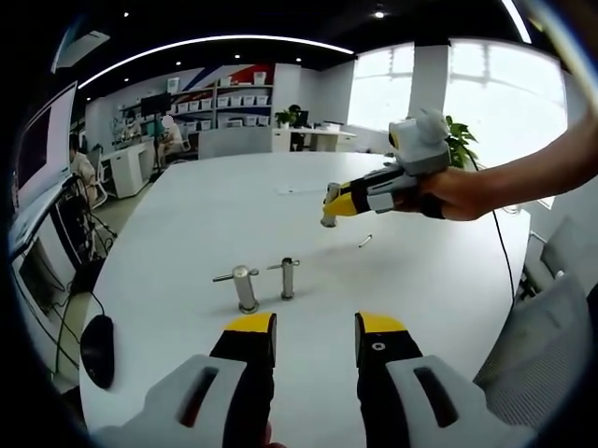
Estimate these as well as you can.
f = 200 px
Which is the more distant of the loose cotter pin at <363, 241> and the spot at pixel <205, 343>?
the loose cotter pin at <363, 241>
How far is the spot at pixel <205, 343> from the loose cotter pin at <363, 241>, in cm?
32.1 cm
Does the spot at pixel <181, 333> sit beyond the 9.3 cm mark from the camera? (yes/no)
yes
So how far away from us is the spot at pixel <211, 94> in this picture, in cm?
364.9 cm
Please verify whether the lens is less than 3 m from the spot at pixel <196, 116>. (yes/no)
no
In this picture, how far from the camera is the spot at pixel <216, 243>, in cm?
33.2 cm
